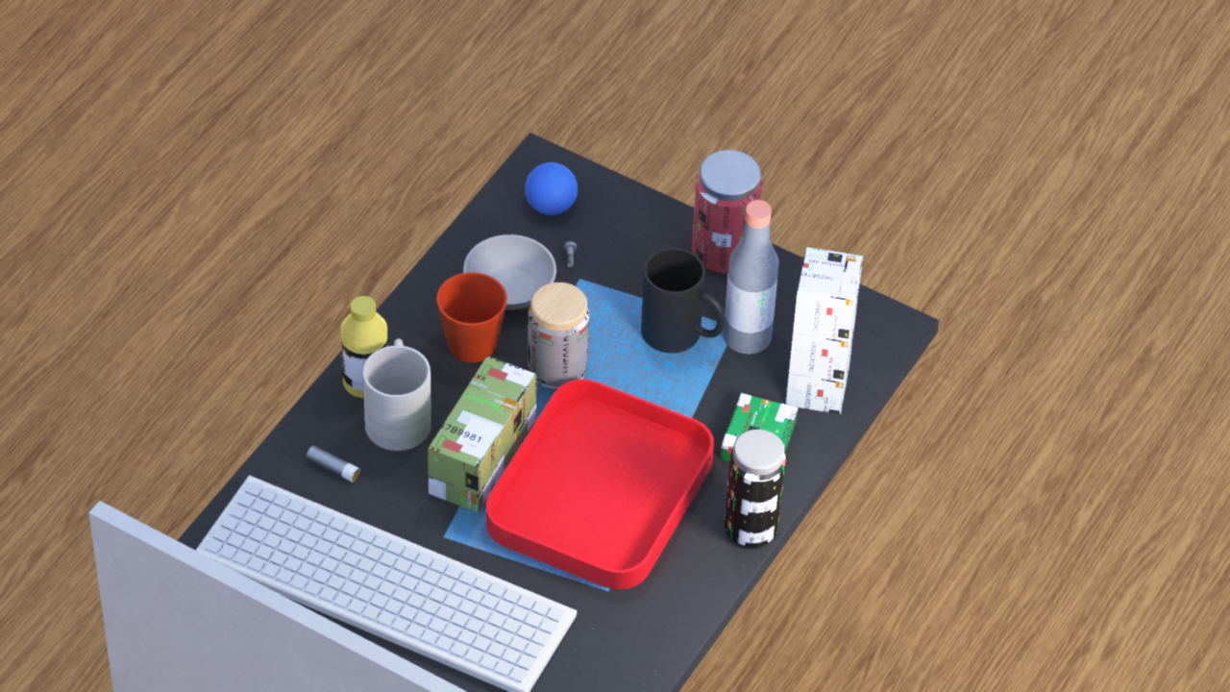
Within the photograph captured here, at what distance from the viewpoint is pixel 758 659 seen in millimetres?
4979

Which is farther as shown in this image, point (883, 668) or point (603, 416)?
point (883, 668)

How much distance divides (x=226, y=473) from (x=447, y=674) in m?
1.181

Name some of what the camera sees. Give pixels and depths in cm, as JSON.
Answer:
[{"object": "cup", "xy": [472, 314], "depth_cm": 438.5}, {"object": "jar", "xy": [558, 334], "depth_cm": 425.6}]

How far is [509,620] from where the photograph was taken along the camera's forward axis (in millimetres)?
4092

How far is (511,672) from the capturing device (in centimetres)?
404.8

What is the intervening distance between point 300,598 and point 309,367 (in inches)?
48.09

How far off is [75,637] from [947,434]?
1307mm

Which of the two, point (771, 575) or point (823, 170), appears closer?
point (771, 575)

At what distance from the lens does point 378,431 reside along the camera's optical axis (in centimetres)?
425.2

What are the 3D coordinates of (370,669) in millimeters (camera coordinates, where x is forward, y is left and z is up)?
(3854, 265, -350)

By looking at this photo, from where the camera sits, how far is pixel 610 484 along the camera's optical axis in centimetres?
424.1

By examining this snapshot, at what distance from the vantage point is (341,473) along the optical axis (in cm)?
422.9

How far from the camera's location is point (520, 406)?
422.1 centimetres

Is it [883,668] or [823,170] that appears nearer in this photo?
[883,668]

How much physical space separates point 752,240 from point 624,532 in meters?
0.382

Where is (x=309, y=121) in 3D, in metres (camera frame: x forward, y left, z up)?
(5.627, 0.483, 0.355)

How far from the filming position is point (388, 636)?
13.388 ft
